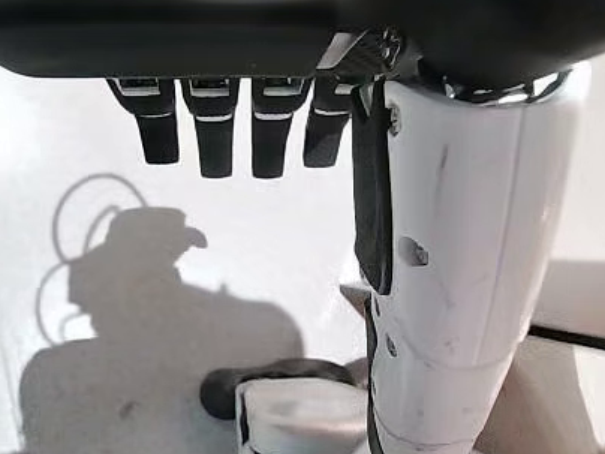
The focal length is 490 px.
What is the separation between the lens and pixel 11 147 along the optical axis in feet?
1.623

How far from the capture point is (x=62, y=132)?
1.692ft

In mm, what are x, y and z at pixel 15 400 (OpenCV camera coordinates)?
(-290, 176, 471)

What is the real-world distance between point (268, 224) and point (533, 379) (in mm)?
398

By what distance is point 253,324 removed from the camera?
0.564 metres

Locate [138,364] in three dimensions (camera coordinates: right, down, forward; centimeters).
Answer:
(-17.7, 14.8, 51.5)

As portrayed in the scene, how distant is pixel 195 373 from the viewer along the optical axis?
1.753ft

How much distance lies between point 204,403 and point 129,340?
10.6 cm

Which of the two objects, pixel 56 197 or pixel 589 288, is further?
pixel 589 288

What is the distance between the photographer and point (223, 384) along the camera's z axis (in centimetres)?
53.6

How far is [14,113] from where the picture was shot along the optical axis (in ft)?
1.639

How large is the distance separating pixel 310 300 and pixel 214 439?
0.187m

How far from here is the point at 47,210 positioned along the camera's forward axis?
50.1cm

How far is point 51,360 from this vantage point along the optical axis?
1.594 feet

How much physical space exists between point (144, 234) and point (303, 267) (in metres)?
0.192

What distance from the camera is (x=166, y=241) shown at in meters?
0.542

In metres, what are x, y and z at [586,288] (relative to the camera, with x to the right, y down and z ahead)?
(0.382, 0.082, 0.722)

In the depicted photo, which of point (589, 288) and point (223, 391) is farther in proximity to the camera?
point (589, 288)

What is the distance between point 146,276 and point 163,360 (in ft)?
0.305

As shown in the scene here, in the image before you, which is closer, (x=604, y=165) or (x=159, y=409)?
(x=159, y=409)

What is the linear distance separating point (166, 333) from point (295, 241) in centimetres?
18.4
